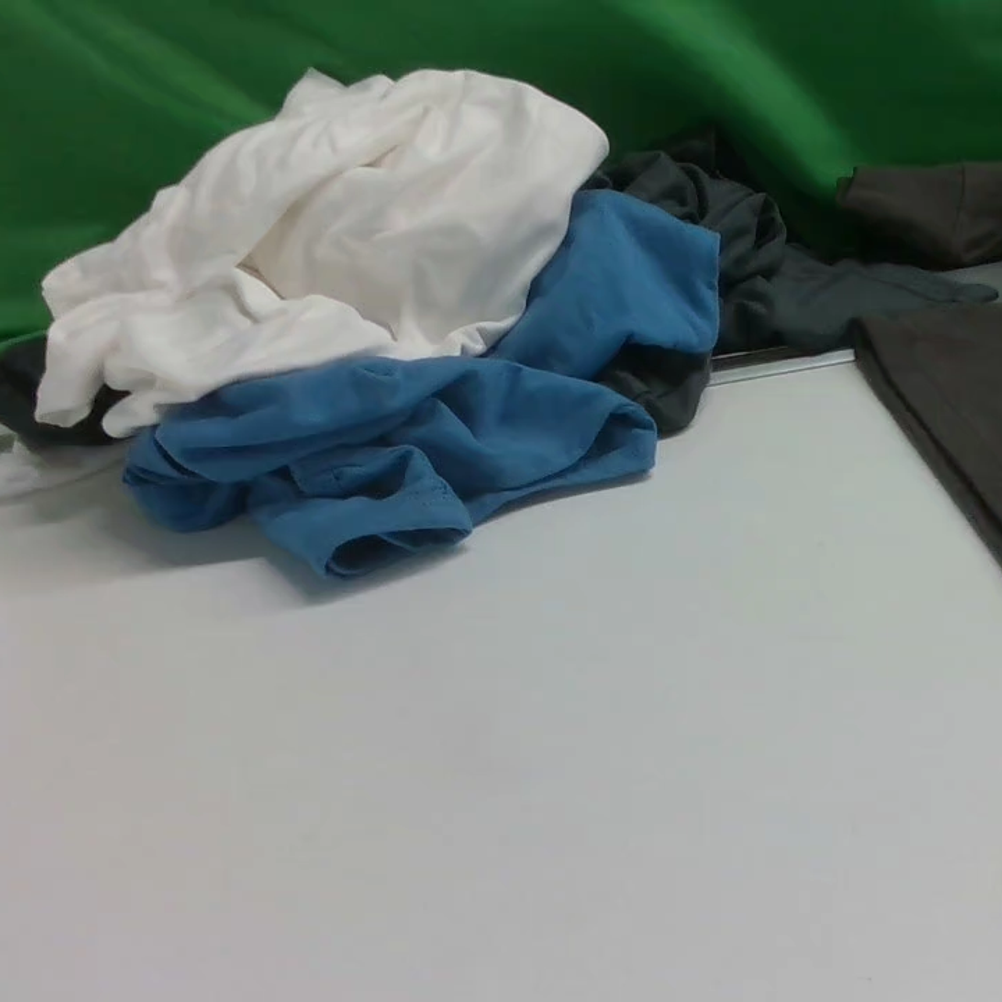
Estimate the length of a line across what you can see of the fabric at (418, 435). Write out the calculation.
Actual size ≈ 21.5 cm
Edges: (256, 522), (715, 278)
Size in the image = √((715 - 256)² + (522 - 278)²) = 520 px
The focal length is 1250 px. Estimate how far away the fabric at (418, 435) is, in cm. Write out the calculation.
Distance = focal length · actual size / size in the image = 1250 · 21.5 / 520 = 51.7 cm
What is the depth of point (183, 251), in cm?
52.3
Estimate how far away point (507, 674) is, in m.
0.402
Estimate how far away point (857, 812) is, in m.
0.337
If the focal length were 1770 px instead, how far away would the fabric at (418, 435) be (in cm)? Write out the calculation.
Distance = focal length · actual size / size in the image = 1770 · 21.5 / 520 = 73.2 cm
